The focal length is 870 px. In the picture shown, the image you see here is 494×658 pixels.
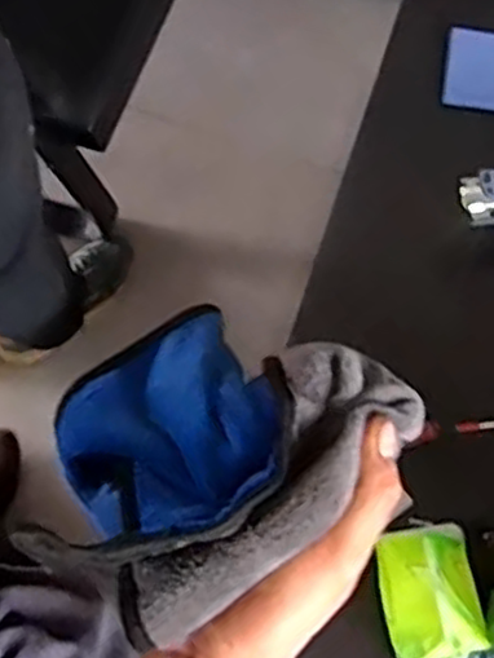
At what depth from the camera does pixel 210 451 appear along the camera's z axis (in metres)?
0.377

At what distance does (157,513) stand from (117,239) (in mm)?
1075

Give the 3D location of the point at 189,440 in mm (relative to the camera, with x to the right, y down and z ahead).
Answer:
(-24, 47, 383)

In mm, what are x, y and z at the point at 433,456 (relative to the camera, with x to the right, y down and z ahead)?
(200, 134, 934)

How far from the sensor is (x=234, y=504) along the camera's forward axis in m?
0.355

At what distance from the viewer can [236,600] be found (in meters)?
0.358

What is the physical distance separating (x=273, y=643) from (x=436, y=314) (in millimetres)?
667

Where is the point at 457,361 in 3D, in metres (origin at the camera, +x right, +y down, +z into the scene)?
(0.236, 0.035, 0.969)

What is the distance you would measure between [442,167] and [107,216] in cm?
58.8

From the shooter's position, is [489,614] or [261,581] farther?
[489,614]

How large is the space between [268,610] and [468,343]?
26.19 inches

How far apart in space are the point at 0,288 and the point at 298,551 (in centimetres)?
72.5

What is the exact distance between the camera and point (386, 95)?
105.5 cm

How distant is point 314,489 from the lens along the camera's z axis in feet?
1.149

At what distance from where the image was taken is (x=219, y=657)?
363mm

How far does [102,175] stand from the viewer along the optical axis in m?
1.554

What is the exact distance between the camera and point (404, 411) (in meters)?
0.393

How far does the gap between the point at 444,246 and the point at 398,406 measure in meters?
0.645

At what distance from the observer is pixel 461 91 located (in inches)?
40.31
